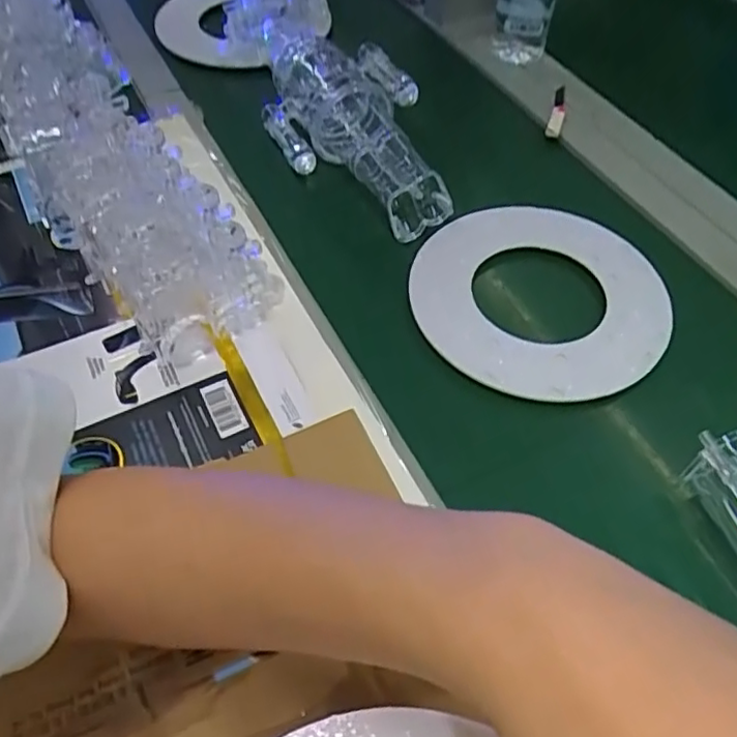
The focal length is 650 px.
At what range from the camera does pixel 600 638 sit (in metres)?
0.158

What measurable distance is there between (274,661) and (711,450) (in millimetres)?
259

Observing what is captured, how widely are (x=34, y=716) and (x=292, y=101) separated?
0.500 meters

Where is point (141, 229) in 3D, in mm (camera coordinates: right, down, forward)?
(-141, -86, 406)

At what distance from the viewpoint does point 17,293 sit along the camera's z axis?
0.494 m

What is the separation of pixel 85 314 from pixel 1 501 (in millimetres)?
255

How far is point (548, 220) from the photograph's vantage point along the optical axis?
54.8 cm

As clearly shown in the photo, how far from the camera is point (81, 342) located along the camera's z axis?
0.464 m

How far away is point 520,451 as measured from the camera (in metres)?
0.452

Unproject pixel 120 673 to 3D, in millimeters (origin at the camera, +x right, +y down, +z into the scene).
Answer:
(-128, 157, 337)

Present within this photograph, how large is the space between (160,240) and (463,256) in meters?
0.232

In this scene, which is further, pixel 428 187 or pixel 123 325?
pixel 428 187

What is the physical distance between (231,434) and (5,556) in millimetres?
187

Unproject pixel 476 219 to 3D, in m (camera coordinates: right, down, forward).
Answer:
(0.090, -0.124, 0.547)

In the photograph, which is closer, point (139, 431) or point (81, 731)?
point (81, 731)

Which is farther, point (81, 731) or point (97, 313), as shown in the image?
point (97, 313)

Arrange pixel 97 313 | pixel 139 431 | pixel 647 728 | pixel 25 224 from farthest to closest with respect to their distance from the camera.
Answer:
pixel 25 224, pixel 97 313, pixel 139 431, pixel 647 728

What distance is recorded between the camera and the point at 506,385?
45.3cm

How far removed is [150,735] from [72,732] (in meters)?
0.038

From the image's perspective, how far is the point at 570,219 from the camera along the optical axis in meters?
0.556

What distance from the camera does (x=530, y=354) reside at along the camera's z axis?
1.542ft

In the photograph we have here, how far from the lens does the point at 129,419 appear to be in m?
0.429

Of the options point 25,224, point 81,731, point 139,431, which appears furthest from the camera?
point 25,224
